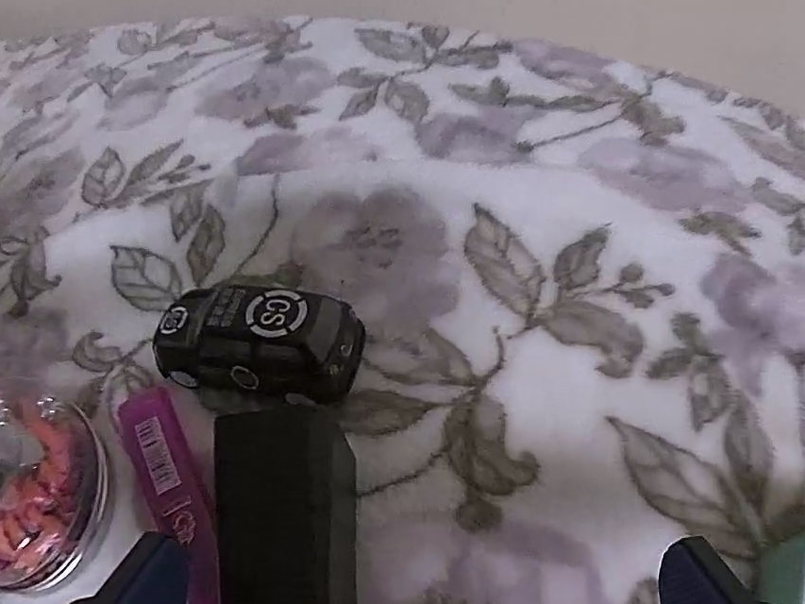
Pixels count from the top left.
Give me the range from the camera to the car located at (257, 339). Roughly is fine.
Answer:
7 in
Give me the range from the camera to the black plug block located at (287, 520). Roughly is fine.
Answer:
5 in
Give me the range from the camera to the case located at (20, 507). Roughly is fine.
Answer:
6 in
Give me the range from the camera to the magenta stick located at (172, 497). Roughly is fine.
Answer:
6 in
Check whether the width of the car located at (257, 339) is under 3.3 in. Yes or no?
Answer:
Yes
